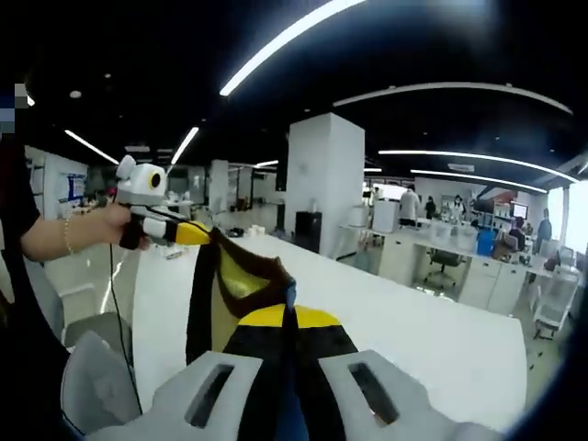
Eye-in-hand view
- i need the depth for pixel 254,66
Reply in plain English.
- Pixel 254,66 has a depth from the camera of 5 feet.
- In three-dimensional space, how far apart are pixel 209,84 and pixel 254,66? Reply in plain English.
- The vector from pixel 209,84 to pixel 254,66 has a length of 4 feet.
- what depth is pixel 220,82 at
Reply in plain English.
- The picture puts pixel 220,82 at a depth of 7 feet.
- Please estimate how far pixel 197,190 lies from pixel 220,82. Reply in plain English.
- Pixel 197,190 and pixel 220,82 are 15 feet apart.
